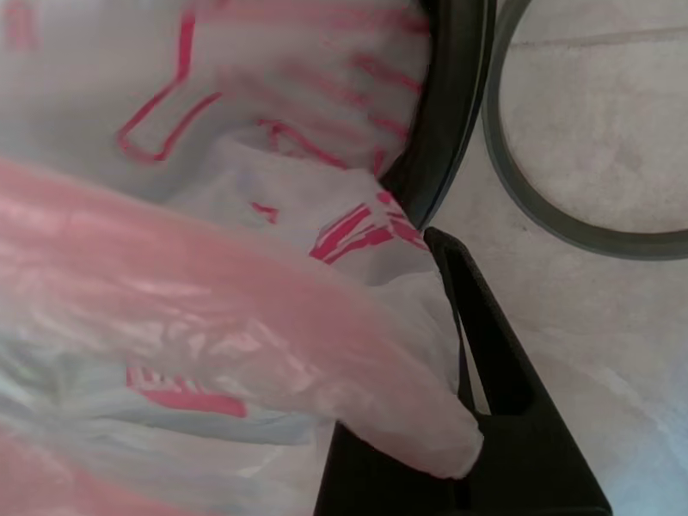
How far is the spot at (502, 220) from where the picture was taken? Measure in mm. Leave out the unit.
440

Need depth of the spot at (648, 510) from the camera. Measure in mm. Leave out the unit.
592

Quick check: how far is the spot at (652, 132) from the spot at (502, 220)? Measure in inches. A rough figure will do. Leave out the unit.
5

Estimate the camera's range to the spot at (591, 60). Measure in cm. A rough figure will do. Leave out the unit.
36

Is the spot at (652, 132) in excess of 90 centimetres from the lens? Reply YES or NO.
NO

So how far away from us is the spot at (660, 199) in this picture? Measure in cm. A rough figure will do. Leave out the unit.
40

